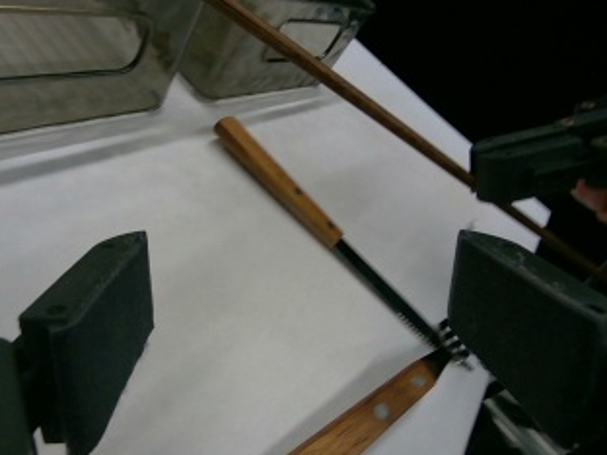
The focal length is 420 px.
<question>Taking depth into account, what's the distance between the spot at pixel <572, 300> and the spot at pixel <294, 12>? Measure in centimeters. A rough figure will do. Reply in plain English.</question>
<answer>Just about 24 cm.</answer>
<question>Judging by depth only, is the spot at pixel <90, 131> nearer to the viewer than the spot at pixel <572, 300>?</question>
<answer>no</answer>
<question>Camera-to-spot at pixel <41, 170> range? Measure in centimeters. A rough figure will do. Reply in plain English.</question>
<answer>The depth is 17 cm.</answer>
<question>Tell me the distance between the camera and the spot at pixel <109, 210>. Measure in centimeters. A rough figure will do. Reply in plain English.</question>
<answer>Close to 18 cm.</answer>
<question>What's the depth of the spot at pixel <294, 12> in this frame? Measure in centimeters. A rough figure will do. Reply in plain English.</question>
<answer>I'd say 26 cm.</answer>
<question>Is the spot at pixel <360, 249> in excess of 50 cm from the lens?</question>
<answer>no</answer>
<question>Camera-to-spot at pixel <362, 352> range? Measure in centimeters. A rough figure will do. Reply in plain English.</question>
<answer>The depth is 21 cm.</answer>
